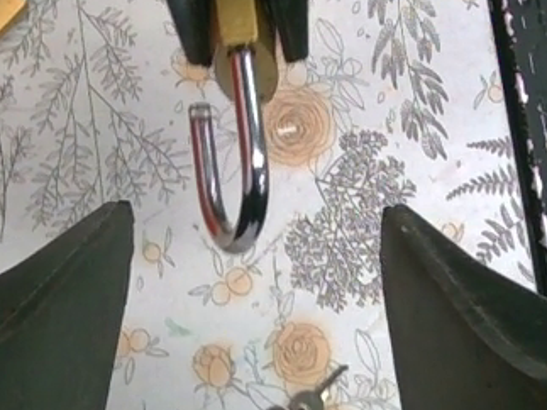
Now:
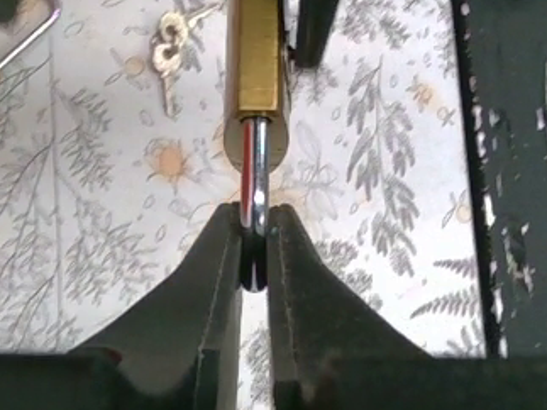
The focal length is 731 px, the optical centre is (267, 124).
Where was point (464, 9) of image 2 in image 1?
out of view
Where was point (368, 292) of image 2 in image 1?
[401, 177]
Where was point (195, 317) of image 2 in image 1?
on the gripper
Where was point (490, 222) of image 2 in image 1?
[524, 101]
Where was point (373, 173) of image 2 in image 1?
[398, 62]
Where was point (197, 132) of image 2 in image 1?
hidden
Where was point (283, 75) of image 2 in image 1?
moved
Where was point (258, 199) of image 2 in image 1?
moved
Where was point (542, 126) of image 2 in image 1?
out of view
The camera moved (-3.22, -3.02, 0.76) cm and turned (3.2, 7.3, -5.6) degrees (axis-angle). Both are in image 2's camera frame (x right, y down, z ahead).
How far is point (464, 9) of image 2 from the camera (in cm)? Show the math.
Match in image 1: out of view, so can't triangulate
Estimated depth ≈ 39.5 cm
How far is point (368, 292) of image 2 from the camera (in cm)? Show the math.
Match in image 1: (401, 177)
Lens distortion: small
Without the rotation = (401, 177) rotated by (-3.2, -7.3, 5.6) degrees = (299, 225)
Parallax in x = 299 - 368 = -69 px
Pixels from centre = 299 - 267 = 32 px
Depth = (focal length × move right - pixels from centre × move ahead) / parallax = (731 × (-3.22) - 32 × 0.76) / (-69) = (-2353.82 - 24.32) / (-69) = -2378.14 / (-69) = 34.5 cm
